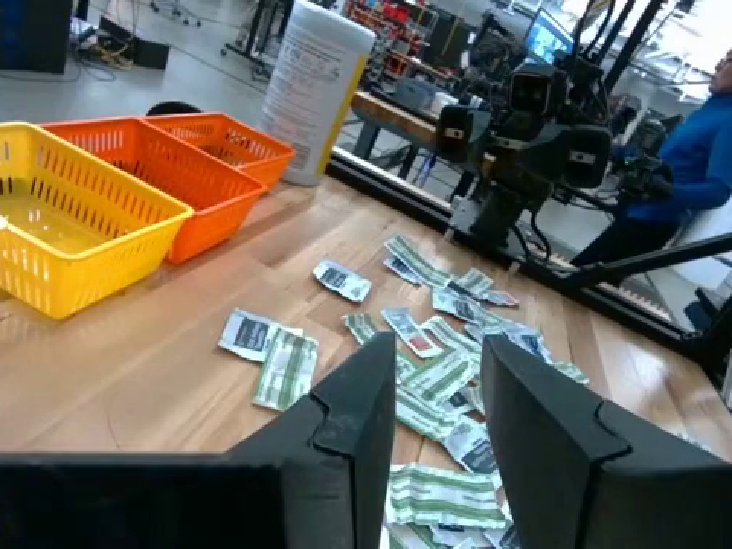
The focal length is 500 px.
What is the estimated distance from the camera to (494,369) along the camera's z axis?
92 mm

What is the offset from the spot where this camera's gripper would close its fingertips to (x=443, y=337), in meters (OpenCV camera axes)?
(0.057, 0.040, 0.360)

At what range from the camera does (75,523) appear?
0.036 meters

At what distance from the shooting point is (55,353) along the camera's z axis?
0.289 meters

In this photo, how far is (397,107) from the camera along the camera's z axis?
66.07 inches

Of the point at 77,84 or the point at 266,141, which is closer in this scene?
the point at 266,141

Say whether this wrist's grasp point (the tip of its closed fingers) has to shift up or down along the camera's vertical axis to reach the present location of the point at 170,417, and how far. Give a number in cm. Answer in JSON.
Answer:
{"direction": "down", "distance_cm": 5.9}

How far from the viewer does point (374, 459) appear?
73 millimetres

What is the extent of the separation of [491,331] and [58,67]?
3897 mm

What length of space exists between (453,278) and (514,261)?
0.519 ft

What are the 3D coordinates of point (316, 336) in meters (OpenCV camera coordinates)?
(-0.039, 0.050, 0.398)

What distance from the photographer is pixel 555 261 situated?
767mm

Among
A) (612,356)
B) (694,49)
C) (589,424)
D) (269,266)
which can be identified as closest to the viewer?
(589,424)

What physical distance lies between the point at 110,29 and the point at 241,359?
175.67 inches

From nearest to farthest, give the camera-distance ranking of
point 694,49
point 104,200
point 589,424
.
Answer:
1. point 589,424
2. point 104,200
3. point 694,49

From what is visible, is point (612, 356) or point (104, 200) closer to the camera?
point (104, 200)

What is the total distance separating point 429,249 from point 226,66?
5.037m

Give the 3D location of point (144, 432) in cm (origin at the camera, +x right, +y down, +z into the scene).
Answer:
(-11.6, 8.3, 26.6)

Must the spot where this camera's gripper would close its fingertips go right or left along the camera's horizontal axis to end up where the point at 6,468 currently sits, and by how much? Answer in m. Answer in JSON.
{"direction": "left", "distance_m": 0.042}

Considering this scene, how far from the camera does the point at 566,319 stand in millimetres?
647

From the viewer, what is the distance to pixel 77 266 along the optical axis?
0.938ft

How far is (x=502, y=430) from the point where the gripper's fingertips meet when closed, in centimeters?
2.3

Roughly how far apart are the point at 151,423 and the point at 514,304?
1.517 feet

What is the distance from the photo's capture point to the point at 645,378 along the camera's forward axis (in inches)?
22.75

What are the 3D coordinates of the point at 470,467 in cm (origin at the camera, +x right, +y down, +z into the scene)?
(7.2, 13.2, 33.1)

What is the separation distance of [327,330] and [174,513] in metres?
0.377
